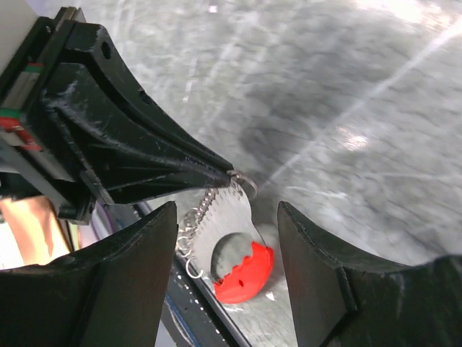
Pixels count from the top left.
### Would you say the toothed red fob at (247, 277) is less than 6.6 in from the gripper's fingertips? Yes or no?
Yes.

